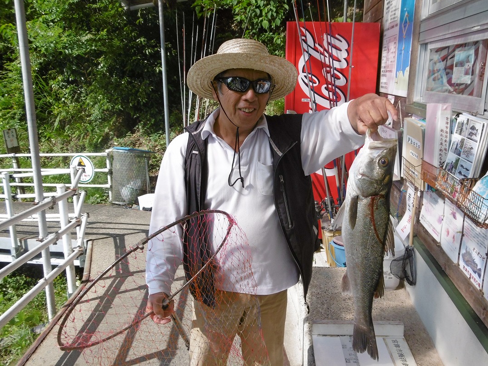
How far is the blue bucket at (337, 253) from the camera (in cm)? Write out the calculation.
Endpoints: (333, 240), (336, 266)
Actual size ≈ 28.1 cm
Size in the image = √((336 − 333)² + (266 − 240)²) = 26 px
Focal length ≈ 380 px
Depth = focal length × actual size / size in the image = 380 × 28.1 / 26 = 410.7 cm
